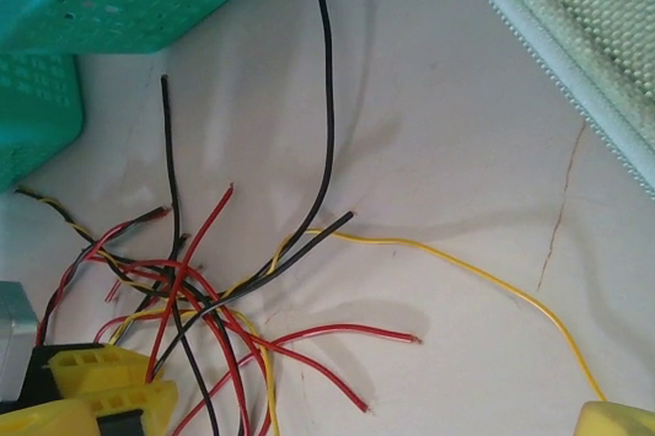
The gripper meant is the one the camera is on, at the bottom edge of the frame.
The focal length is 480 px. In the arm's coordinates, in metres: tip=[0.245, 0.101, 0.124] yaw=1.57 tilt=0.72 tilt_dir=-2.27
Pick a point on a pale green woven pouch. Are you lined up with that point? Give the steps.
Pale green woven pouch: at (628, 31)
Spot straight below the gripper: (498, 333)
Error right in the picture ≈ 0.046 m
Error up in the picture ≈ 0.073 m
Picture right, in the arm's axes = (cos(yaw), sin(yaw)) = (cos(1.57), sin(1.57)) = (0.001, 1.000)
Picture up, in the arm's axes = (-sin(yaw), cos(yaw)) = (-1.000, 0.001)
Move = error right · picture right + error up · picture up = 0.046 · (0.001, 1.000) + 0.073 · (-1.000, 0.001) = (-0.073, 0.046) m
New position = tip + move = (0.245, 0.101) + (-0.073, 0.046) = (0.172, 0.147) m
Distance to move = √((-0.073)² + 0.046²) = 0.086 m
Lined up (within 0.02 m)? 0.086 ≥ 0.02, so no
